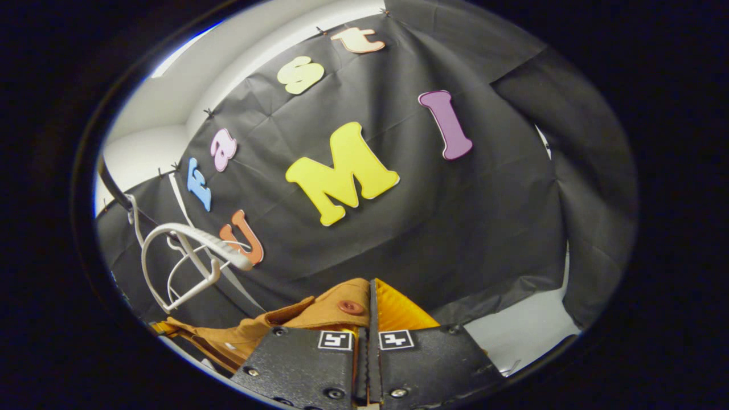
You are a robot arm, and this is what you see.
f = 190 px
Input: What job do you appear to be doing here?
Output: Handling a garment, perhaps with a hanger
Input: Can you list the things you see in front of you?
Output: Colorful letters, black curtain, white hanger, tan garment, gripper jaws
Input: What's the distance to the round button at (351, 307) from the camera position (mm)? Roughly is fine.
Output: 84
Input: Tell me which of pixel (327, 187) and the garment at (319, 312) is more distant from the lens.
Output: pixel (327, 187)
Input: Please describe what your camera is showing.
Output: A fisheye view shows black gripper jaws at a tan garment with a button, with a white hanger to the left and colorful letters on a black cloth backdrop.
Input: What's the z-distance of pixel (368, 91) from the camera (mm)? Roughly is fine.
Output: 545
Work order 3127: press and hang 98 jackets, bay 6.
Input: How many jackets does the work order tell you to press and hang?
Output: The work order calls for 98 jackets.
